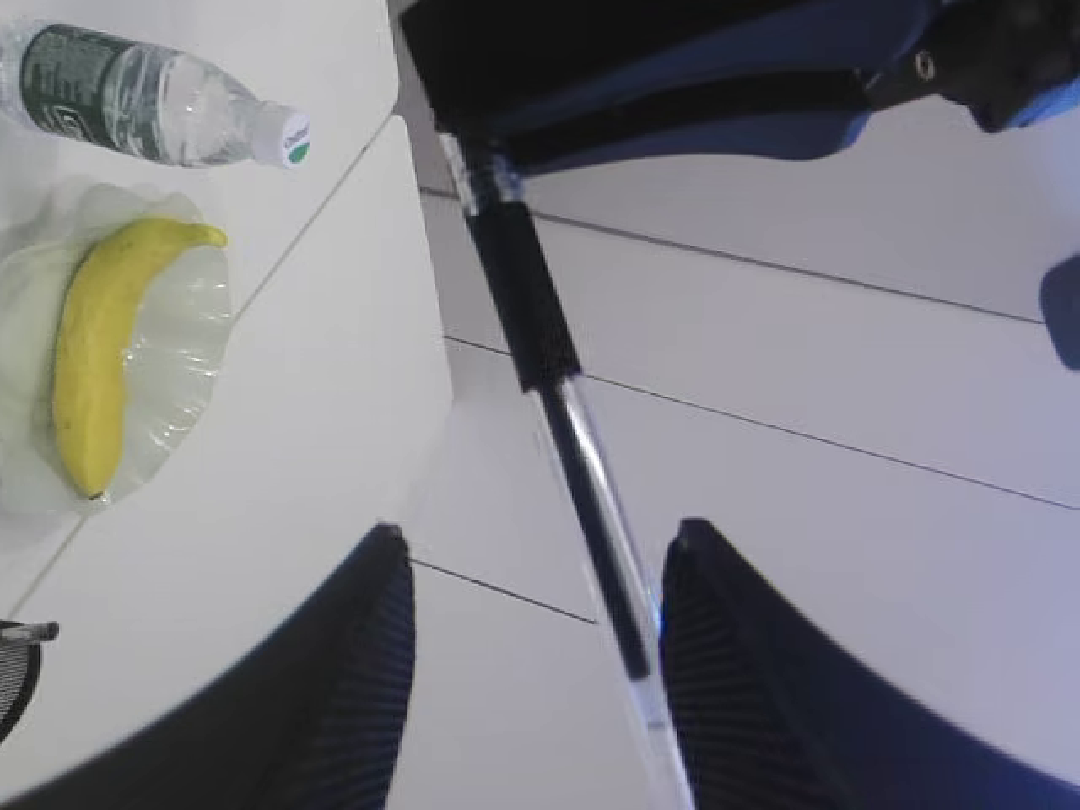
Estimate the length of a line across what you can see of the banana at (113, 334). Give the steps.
Physical size ≈ 16.4 cm
Opposite edges: (59, 446), (169, 220)
Size in the image = √((169 - 59)² + (446 - 220)²) = 251 px
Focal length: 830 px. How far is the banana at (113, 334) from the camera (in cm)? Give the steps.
Depth = focal length × physical size / size in the image = 830 × 16.4 / 251 = 54.2 cm
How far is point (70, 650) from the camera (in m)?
0.66
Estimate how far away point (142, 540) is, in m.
0.71
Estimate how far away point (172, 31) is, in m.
0.58
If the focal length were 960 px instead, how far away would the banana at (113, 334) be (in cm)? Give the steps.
Depth = focal length × physical size / size in the image = 960 × 16.4 / 251 = 62.7 cm
